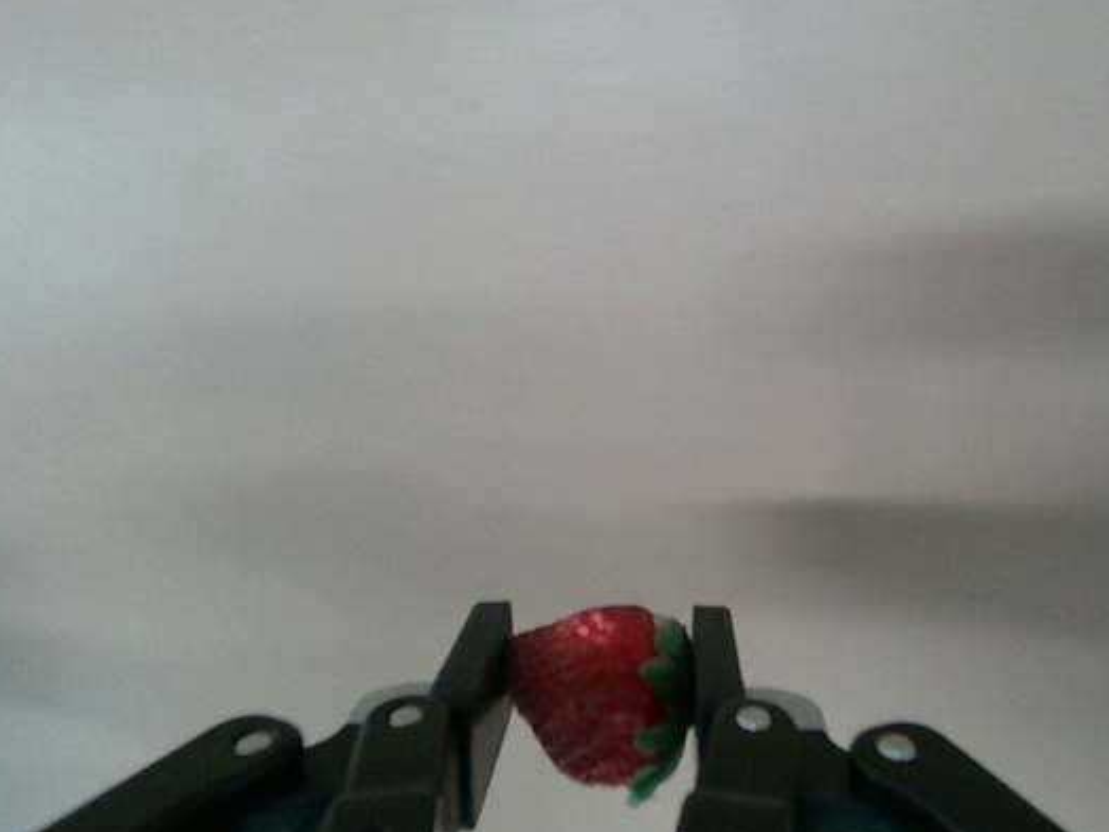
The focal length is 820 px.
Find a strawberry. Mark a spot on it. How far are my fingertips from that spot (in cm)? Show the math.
Where the fingertips would meet: at (605, 653), depth ≈ 16.4 cm
Strawberry: at (600, 680), depth ≈ 13.6 cm
Ahead = object depth - fingertip depth = 13.6 - 16.4 = -2.8 cm
Right of the fingertips ≈ 0.1 cm
Down from the fingertips ≈ -0.6 cm
Distance = sqrt(ahead^2 + right^2 + down^2) = sqrt((-2.8)^2 + 0.1^2 + (-0.6)^2) = 2.9 cm
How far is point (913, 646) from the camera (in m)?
0.237
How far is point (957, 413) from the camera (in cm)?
21.7
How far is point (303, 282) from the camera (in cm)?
27.4
